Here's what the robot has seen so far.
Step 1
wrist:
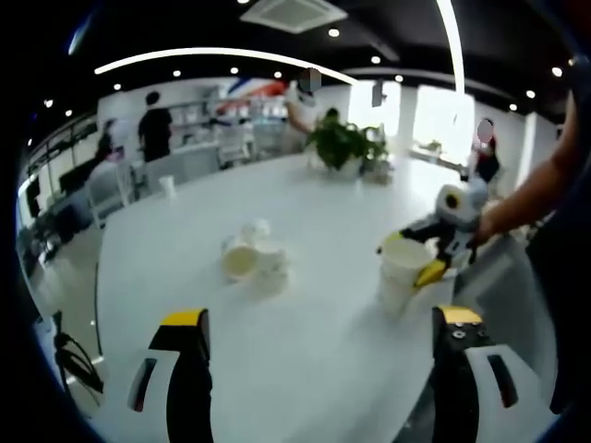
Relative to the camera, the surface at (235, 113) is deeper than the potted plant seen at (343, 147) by 3.44 metres.
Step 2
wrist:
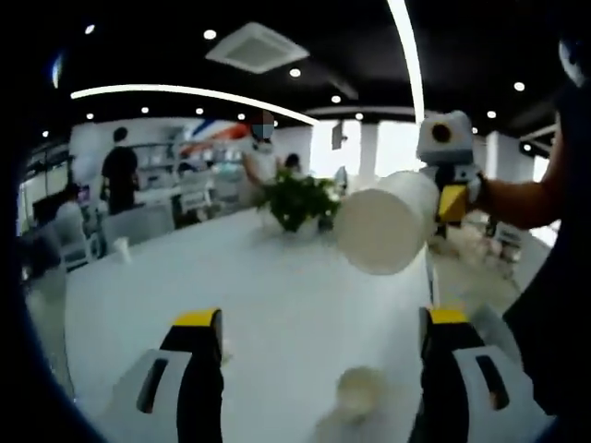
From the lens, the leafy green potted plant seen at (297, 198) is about 0.75 metres away.
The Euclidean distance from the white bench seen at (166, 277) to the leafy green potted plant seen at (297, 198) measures 0.57 metres.
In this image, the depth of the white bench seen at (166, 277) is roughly 0.50 metres.
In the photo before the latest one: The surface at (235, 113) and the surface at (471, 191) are 5.45 metres apart.
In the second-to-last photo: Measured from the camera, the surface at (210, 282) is 0.33 metres away.
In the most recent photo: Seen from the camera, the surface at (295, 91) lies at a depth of 3.83 metres.
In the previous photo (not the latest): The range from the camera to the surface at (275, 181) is 0.86 metres.
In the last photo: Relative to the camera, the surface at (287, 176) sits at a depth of 0.83 metres.
